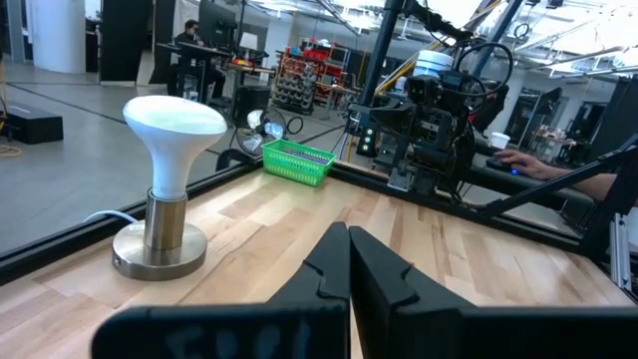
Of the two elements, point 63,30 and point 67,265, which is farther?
point 63,30

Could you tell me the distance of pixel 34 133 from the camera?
2097 millimetres

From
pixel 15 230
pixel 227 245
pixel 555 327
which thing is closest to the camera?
pixel 555 327

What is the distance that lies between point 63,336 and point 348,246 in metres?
0.240

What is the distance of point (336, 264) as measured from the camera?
0.245 feet

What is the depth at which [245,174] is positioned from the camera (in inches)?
19.61

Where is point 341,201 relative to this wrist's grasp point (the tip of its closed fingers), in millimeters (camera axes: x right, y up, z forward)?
(19, -10, 367)

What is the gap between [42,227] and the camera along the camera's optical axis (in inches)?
54.95

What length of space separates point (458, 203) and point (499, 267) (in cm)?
16.7

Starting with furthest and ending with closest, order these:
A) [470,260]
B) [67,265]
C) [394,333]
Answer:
1. [470,260]
2. [67,265]
3. [394,333]

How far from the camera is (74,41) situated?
11.282 feet

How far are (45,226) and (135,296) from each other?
1573mm

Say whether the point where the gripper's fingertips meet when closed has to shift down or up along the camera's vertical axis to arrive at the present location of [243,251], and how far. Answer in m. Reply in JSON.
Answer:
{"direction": "down", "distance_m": 0.052}

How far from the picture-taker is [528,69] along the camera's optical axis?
3.367 metres

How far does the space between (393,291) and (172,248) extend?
288 millimetres

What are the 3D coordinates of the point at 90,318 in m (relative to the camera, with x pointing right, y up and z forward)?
(-0.168, -0.099, 0.231)

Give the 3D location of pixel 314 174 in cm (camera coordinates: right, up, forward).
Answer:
(-1.1, 1.3, 50.0)

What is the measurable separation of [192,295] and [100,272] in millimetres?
80

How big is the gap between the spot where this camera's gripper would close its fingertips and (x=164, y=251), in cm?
24.6

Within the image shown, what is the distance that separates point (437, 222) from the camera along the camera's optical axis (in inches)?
19.11

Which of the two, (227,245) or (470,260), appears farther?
(470,260)

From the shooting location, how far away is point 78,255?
27.8cm

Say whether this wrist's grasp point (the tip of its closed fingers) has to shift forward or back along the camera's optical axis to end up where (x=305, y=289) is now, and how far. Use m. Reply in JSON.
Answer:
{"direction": "back", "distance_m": 0.046}

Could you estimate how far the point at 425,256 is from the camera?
1.303 ft

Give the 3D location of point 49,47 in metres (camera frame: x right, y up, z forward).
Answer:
(-2.875, 1.424, 3.370)

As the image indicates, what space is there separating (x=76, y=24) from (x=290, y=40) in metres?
2.270

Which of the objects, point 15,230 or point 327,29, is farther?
point 327,29
